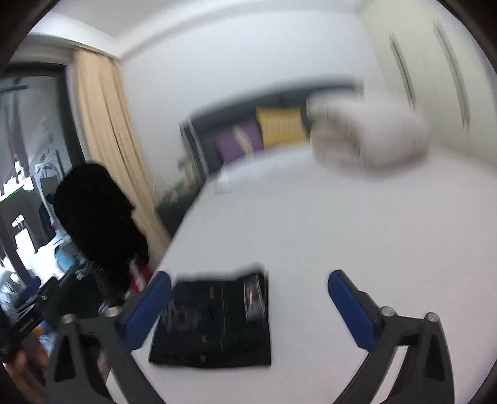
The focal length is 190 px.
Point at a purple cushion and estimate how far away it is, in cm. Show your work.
Location: (237, 142)
Edges: (217, 149), (261, 133)
Size in the image = √((261 − 217)² + (149 − 133)²) = 47 px
Actual size ≈ 38.0 cm
Distance = focal length × actual size / size in the image = 190 × 38.0 / 47 = 153.6 cm
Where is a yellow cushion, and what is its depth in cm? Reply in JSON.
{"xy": [280, 124], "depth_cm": 143.9}
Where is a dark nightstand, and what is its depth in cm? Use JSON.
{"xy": [171, 213], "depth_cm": 174.3}
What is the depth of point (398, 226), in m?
0.404
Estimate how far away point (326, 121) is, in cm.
85.8
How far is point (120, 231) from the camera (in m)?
1.164
